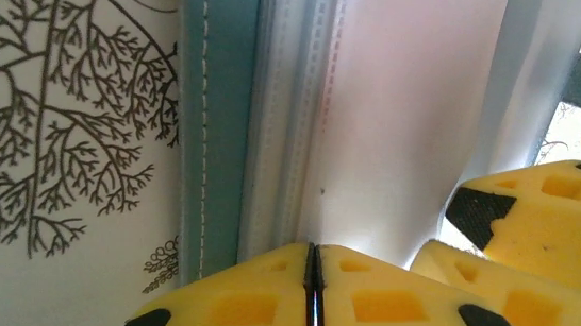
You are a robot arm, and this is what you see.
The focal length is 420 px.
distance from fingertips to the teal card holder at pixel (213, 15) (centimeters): 6
